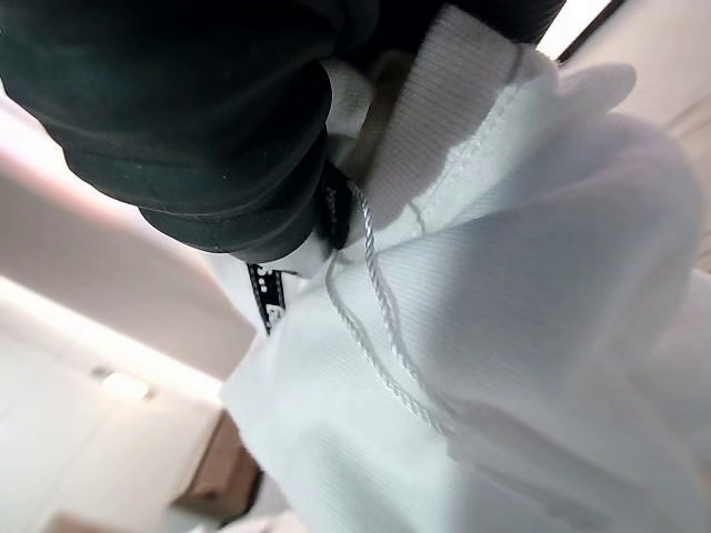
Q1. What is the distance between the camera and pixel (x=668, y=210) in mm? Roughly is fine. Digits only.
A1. 82

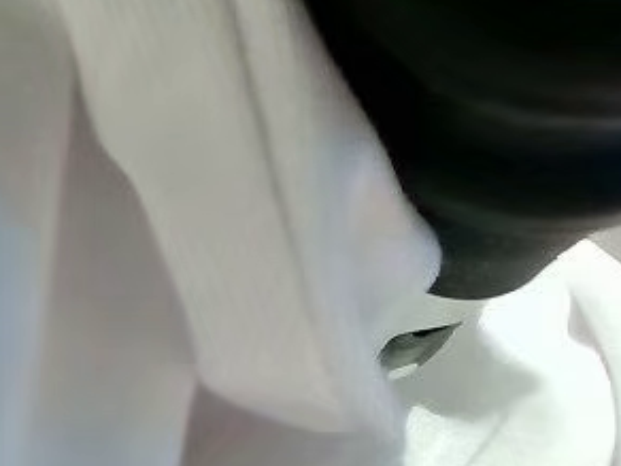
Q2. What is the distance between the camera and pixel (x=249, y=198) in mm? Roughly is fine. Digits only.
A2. 76

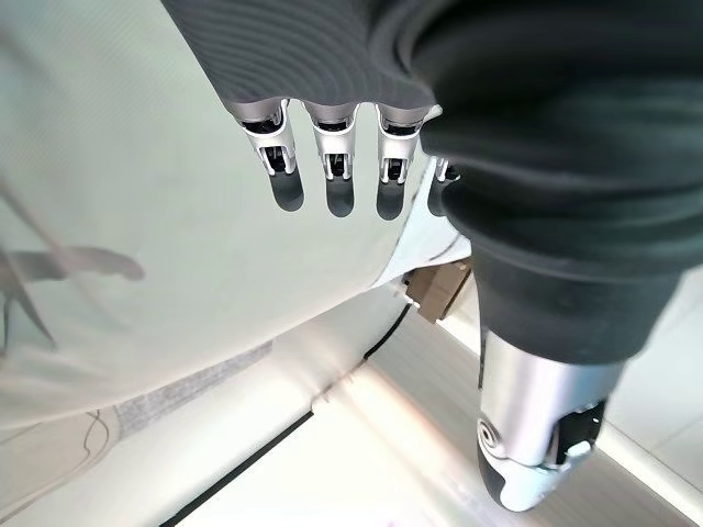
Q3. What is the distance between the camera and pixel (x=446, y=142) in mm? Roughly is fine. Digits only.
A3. 63

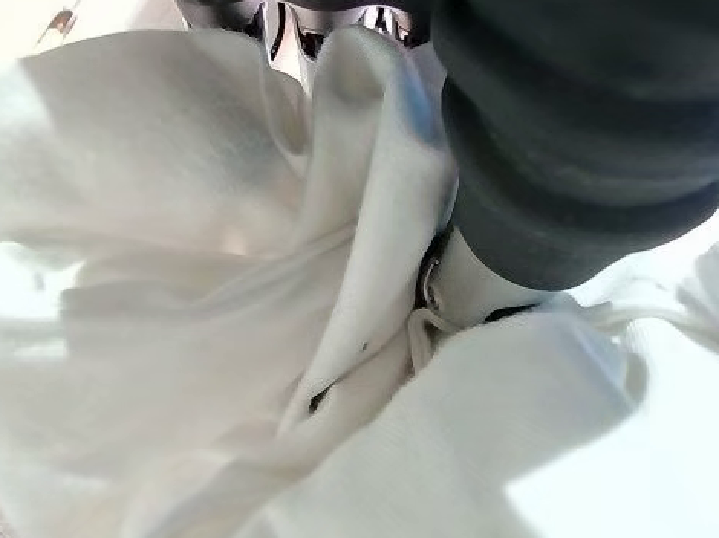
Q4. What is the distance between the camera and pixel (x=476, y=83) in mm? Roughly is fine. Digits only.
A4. 60

